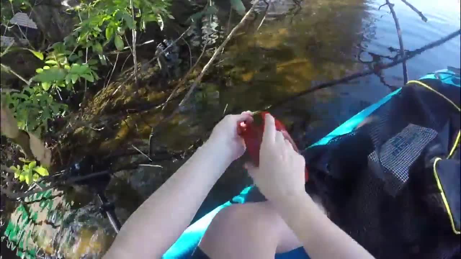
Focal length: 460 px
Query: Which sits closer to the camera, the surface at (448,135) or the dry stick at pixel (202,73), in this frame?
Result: surface at (448,135)
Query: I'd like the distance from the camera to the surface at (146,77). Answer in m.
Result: 1.46
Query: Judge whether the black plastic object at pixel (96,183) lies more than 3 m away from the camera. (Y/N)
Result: N.
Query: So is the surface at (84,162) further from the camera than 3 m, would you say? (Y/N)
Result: N.
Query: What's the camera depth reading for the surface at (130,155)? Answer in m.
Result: 1.42
